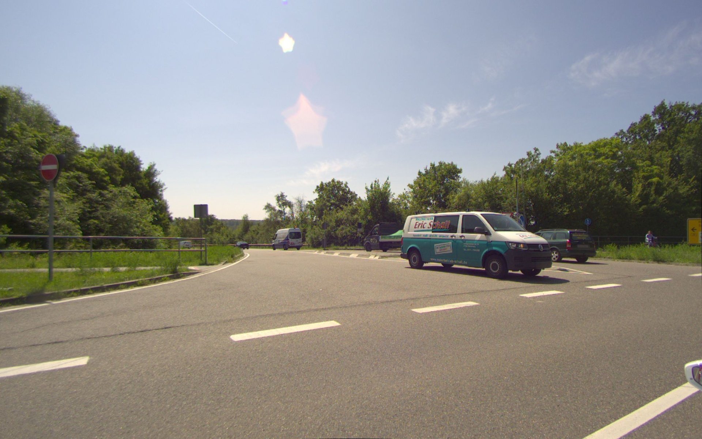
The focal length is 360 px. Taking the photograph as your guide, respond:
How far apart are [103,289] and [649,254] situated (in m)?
21.3

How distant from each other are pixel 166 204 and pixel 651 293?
45.4 meters

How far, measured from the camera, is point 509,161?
43.1 metres

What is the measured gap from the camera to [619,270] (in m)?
11.9

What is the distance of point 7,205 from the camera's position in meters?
19.3

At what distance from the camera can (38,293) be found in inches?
274

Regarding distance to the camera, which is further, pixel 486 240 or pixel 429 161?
pixel 429 161

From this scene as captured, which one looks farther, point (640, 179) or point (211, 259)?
point (640, 179)

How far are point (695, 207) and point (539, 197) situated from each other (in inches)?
719

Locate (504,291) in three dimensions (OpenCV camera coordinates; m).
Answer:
(3.20, 1.42, 7.66)

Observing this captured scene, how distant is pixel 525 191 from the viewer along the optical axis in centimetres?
3508

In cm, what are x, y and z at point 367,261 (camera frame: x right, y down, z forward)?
(57, 157, 1512)

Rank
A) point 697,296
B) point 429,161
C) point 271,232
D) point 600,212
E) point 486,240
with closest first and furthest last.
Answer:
1. point 697,296
2. point 486,240
3. point 600,212
4. point 429,161
5. point 271,232

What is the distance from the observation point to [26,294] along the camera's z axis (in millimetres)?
6794

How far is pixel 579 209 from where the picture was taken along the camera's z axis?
34041 mm

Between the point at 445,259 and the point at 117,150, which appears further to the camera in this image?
the point at 117,150

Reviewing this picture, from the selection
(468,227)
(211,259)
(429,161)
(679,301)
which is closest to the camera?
(679,301)

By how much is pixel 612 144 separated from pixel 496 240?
1480 inches

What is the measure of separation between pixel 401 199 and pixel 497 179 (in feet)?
34.6

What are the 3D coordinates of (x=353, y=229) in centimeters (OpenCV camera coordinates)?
(-1, 78, 4207)

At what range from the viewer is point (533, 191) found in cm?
3511

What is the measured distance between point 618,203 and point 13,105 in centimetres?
4951

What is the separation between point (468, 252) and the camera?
1092 centimetres
